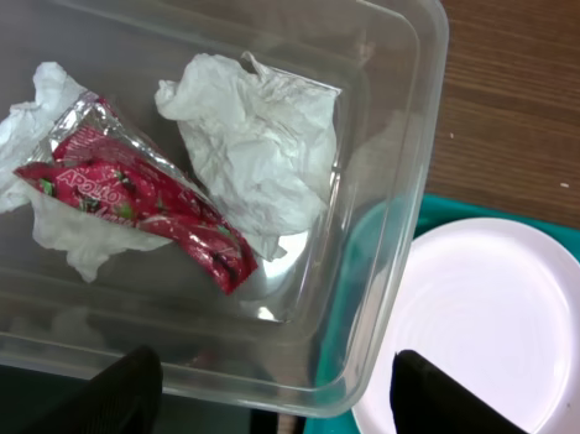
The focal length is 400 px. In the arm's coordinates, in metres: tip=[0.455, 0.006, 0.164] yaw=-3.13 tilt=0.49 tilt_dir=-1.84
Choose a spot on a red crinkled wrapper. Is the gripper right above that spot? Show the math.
Red crinkled wrapper: at (99, 174)
Going straight down, the gripper lands at: (240, 283)
Error right in the picture ~ -0.075 m
Error up in the picture ~ 0.060 m
Picture right, in the arm's axes = (cos(yaw), sin(yaw)) = (cos(-3.13), sin(-3.13)) = (-1.000, -0.012)
Picture up, in the arm's axes = (-sin(yaw), cos(yaw)) = (0.012, -1.000)
Move = error right * picture right + error up * picture up = -0.075 * (-1.000, -0.012) + 0.060 * (0.012, -1.000) = (0.076, -0.059) m
Target = tip + move = (0.455, 0.006) + (0.076, -0.059) = (0.531, -0.053) m
Length of the move = sqrt(0.076**2 + (-0.059)**2) = 0.096 m
Lined up (within 0.02 m)? 0.096 >= 0.02, so no
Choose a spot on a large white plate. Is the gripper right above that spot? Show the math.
Large white plate: at (497, 314)
Going straight down, the gripper lands at: (240, 283)
Error right in the picture ~ 0.182 m
Error up in the picture ~ -0.026 m
Picture right, in the arm's axes = (cos(yaw), sin(yaw)) = (cos(-3.13), sin(-3.13)) = (-1.000, -0.012)
Picture up, in the arm's axes = (-sin(yaw), cos(yaw)) = (0.012, -1.000)
Move = error right * picture right + error up * picture up = 0.182 * (-1.000, -0.012) + (-0.026) * (0.012, -1.000) = (-0.182, 0.024) m
Target = tip + move = (0.455, 0.006) + (-0.182, 0.024) = (0.273, 0.030) m
Length of the move = sqrt((-0.182)**2 + 0.024**2) = 0.184 m
Lined up (within 0.02 m)? 0.184 >= 0.02, so no
